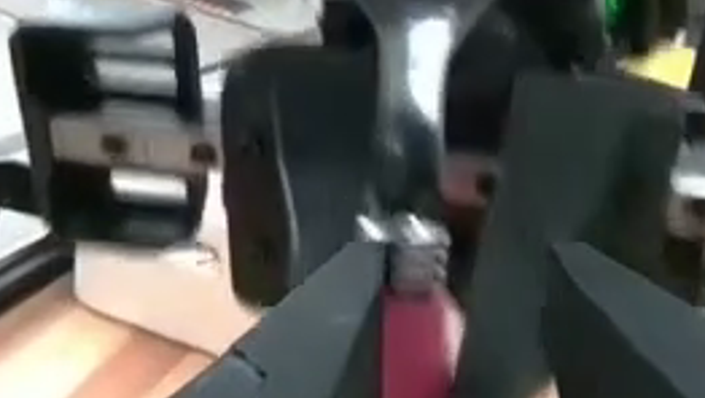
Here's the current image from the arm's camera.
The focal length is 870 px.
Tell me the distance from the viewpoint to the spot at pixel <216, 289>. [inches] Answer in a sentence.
In this image, the depth of the spot at pixel <216, 289> is roughly 19.1 in.
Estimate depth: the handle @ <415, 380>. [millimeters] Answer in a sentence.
The distance from the camera to the handle @ <415, 380> is 118 mm.
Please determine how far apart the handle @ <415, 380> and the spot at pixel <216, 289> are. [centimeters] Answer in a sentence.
In the real scene, the handle @ <415, 380> and the spot at pixel <216, 289> are separated by 37.7 cm, point to point.
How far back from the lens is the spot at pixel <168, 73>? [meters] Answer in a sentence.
The spot at pixel <168, 73> is at a depth of 0.193 m.
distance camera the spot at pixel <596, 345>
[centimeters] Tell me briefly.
The spot at pixel <596, 345> sits 8.7 cm from the camera.
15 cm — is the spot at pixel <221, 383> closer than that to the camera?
yes
